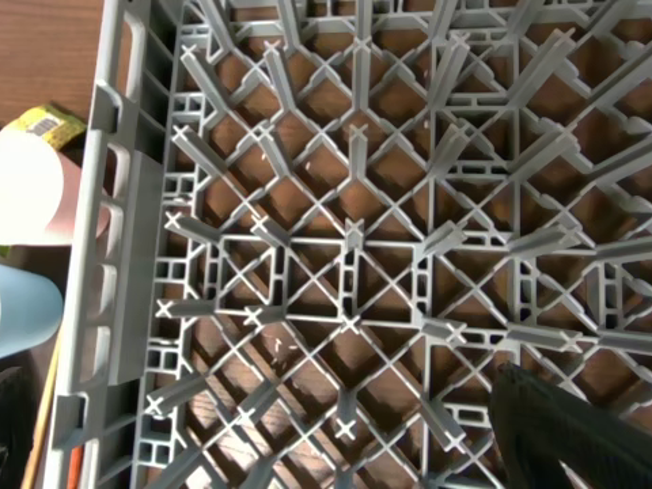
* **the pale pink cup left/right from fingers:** 16 centimetres to the left
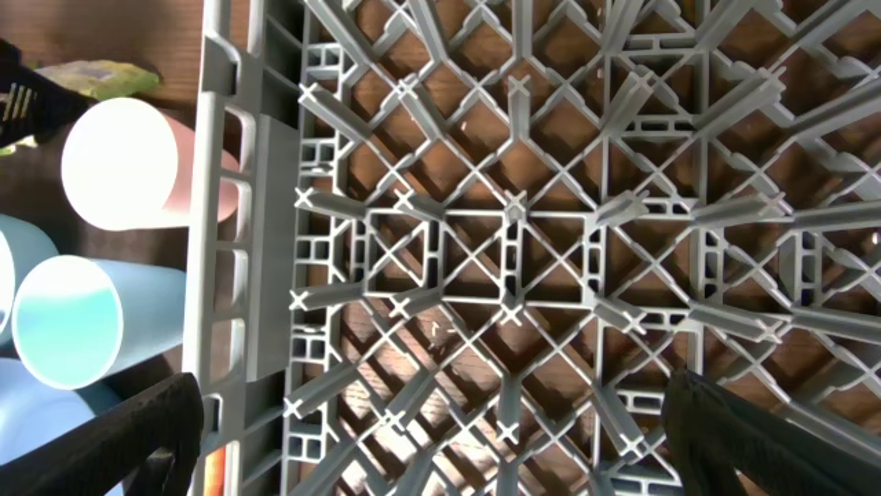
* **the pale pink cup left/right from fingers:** 18 centimetres to the left
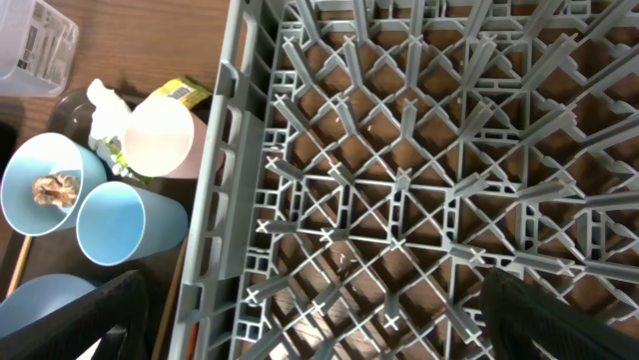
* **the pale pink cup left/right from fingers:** 14 centimetres to the left
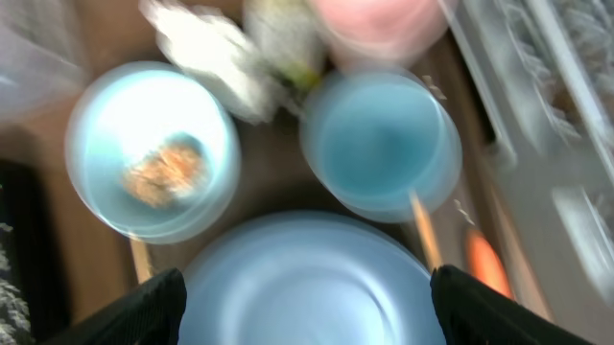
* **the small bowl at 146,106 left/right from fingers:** 12 centimetres to the left
